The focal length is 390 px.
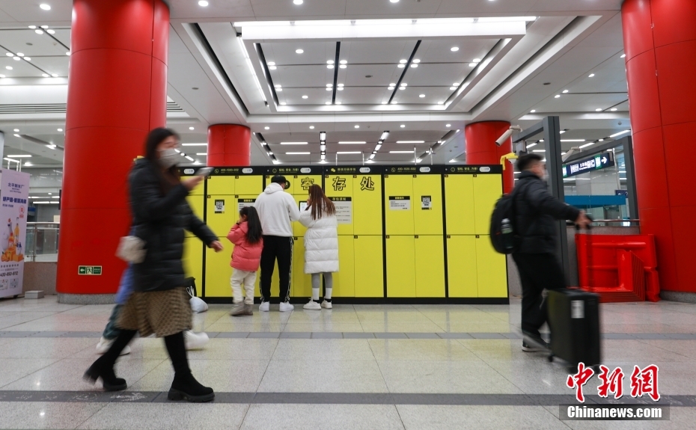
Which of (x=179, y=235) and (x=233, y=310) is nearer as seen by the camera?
(x=179, y=235)

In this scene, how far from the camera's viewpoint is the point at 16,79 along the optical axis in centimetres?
1282

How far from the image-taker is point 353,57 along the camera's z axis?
1098 cm

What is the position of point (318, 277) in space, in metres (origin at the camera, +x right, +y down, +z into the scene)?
(-0.43, 0.91, 5.70)

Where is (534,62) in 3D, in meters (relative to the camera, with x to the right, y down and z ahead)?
(5.24, -4.29, 11.04)

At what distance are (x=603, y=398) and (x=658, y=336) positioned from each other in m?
2.27

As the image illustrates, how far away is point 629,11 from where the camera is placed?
768cm

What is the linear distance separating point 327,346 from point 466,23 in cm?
906

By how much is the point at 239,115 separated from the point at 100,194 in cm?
903

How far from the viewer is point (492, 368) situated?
2.86 m

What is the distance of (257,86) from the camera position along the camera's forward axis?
42.7ft

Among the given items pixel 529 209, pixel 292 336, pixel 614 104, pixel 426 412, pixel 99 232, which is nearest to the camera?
pixel 426 412

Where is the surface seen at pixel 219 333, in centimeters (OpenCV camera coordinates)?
(-131, 121, 402)

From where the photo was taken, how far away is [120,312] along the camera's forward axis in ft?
7.63

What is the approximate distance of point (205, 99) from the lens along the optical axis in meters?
12.9

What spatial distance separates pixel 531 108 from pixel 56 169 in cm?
2790

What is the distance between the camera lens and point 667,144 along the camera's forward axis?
268 inches

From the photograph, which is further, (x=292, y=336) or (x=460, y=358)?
(x=292, y=336)

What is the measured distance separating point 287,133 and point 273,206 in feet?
42.1

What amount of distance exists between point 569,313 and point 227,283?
4.89 metres

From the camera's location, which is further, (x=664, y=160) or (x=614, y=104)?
(x=614, y=104)

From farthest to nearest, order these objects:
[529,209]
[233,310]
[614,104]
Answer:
1. [614,104]
2. [233,310]
3. [529,209]

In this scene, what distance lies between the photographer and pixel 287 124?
16.0m
